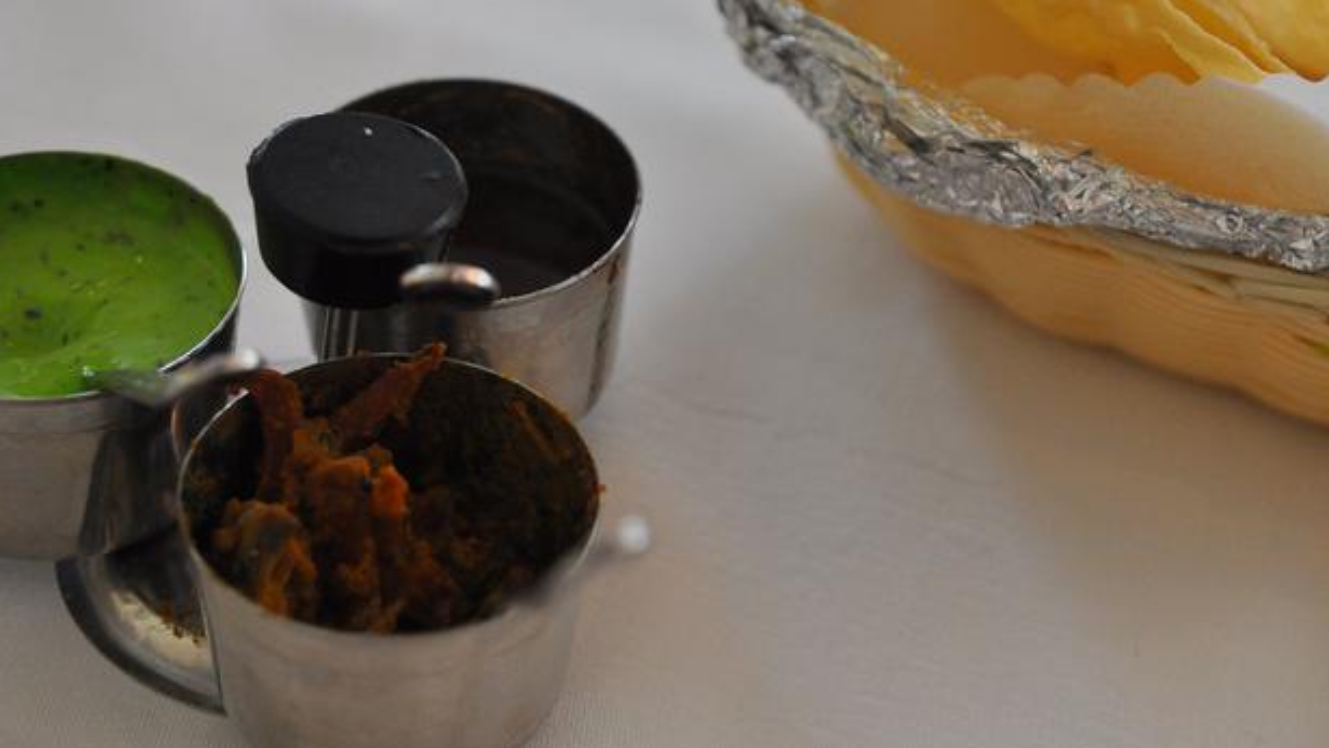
Seen from the camera, the wicker basket @ x=1278, y=344 lies at a depth of 19.9 inches.
The stainless steel bowl @ x=325, y=666 is at a depth of 16.0 inches.
